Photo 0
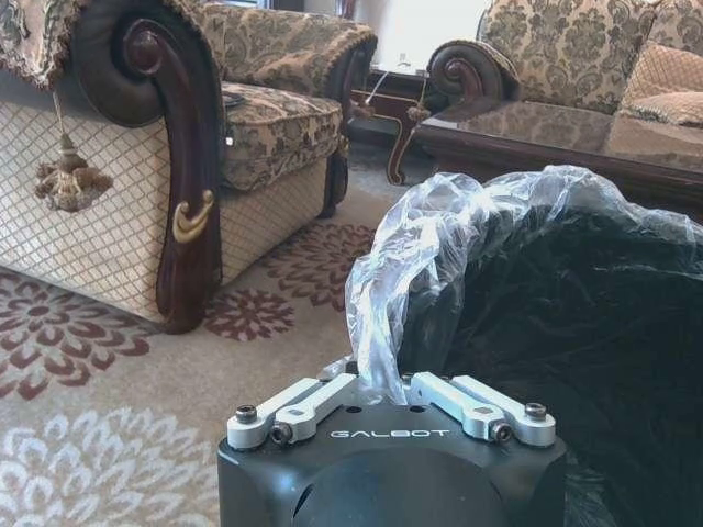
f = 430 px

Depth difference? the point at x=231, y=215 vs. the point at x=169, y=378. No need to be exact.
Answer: Around 0.17 m, I think.
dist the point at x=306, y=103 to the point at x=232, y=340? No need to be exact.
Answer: It comes to 0.65 m.
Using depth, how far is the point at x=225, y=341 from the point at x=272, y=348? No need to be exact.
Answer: Approximately 0.10 m.
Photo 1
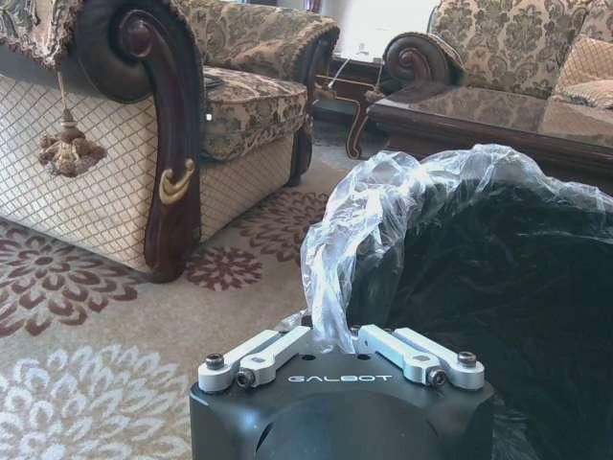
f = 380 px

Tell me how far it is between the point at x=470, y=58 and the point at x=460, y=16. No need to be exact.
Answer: Just about 0.24 m.
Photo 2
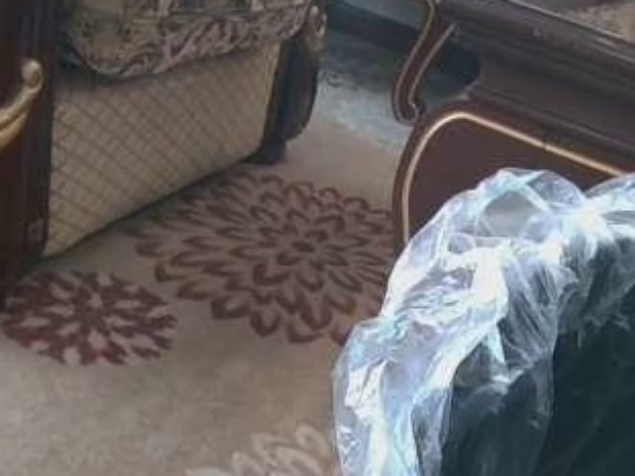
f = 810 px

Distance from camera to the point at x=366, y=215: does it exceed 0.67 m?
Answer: Yes.
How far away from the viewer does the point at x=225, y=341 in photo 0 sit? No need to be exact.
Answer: The camera is 0.95 m from the point at x=225, y=341 in photo 0.
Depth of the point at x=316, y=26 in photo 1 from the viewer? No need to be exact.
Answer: The depth is 1.33 m.
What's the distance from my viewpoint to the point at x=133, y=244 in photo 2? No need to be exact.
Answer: About 1.22 m.
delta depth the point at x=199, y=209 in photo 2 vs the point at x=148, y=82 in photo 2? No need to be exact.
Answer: The point at x=199, y=209 in photo 2 sits 0.28 m further back.
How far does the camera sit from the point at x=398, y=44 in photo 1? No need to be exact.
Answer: Close to 1.72 m.
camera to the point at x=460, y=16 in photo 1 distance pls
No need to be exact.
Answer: The depth is 2.08 m.
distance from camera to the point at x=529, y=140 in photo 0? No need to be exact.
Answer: Its depth is about 0.66 m.
